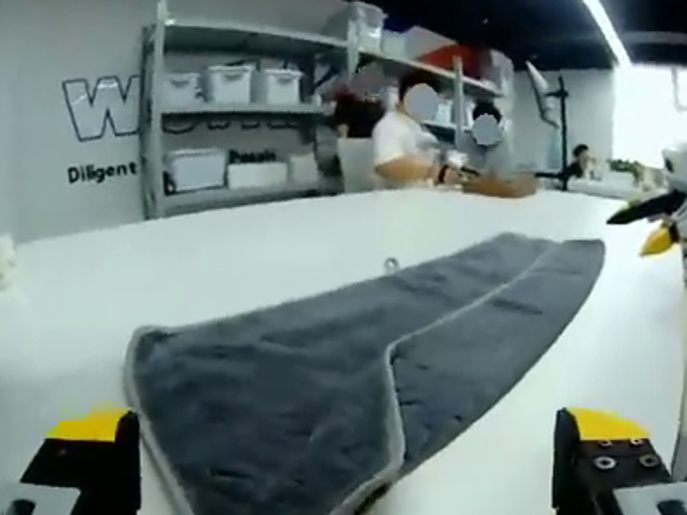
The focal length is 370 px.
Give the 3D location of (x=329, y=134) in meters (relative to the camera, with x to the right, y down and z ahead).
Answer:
(-0.127, -1.108, 3.216)

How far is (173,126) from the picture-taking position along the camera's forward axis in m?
2.44

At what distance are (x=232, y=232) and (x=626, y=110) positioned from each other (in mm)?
6081

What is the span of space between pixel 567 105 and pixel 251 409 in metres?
6.42

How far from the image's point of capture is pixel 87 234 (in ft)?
2.70

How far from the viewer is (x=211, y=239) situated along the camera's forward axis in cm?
72.8

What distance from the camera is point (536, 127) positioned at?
16.486ft

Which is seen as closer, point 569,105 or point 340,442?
point 340,442

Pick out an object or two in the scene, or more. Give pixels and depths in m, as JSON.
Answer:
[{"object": "grey towel", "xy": [303, 411], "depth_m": 0.223}]

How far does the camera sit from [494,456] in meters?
0.18

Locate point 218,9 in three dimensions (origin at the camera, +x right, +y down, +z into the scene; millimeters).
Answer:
(-1020, -2009, 2382)

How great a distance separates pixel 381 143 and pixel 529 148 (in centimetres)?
457.8

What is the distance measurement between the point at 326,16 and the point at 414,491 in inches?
149.62

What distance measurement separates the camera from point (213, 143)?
2686 millimetres

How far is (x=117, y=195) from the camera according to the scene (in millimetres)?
2266

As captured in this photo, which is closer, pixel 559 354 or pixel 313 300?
pixel 559 354

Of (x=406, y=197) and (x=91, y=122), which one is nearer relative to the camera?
(x=406, y=197)

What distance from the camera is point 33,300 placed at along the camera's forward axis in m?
0.39
